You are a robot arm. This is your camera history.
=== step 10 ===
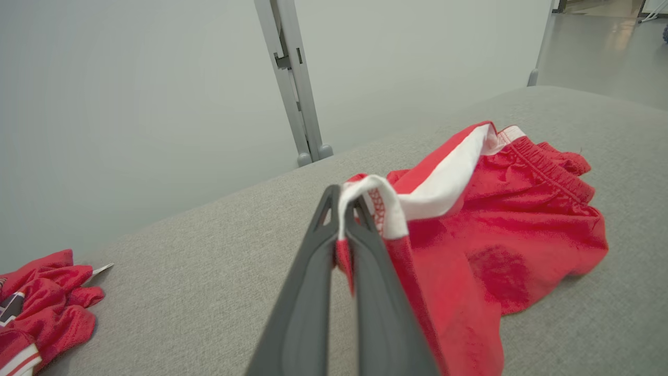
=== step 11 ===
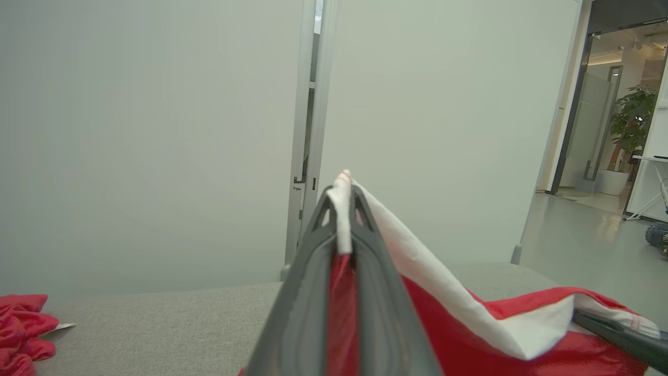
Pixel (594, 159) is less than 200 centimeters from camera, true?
no
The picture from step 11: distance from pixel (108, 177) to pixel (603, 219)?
roughly 416.4 centimeters
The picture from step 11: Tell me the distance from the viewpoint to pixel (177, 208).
roughly 61.3 centimeters
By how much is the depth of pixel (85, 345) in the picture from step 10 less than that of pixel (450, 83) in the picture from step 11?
55.8 centimeters
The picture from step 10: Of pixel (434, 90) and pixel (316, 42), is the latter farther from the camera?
no
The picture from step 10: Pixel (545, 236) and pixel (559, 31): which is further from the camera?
pixel (559, 31)
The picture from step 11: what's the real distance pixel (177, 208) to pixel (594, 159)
roughly 536.8 centimeters
